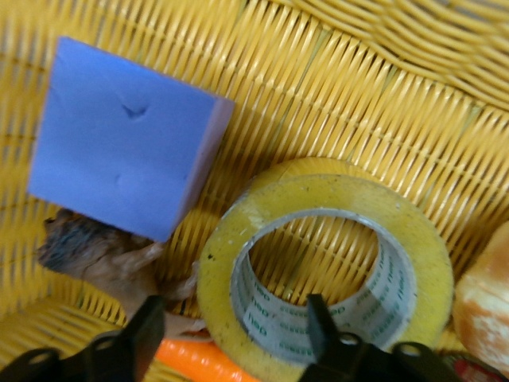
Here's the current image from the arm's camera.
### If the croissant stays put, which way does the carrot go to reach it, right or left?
right

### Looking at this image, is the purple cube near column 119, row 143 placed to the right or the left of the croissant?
left

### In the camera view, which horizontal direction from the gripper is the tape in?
right

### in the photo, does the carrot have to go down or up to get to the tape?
up

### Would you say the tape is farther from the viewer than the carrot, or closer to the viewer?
closer

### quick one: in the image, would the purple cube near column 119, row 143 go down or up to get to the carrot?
down

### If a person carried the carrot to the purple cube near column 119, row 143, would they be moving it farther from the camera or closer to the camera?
closer

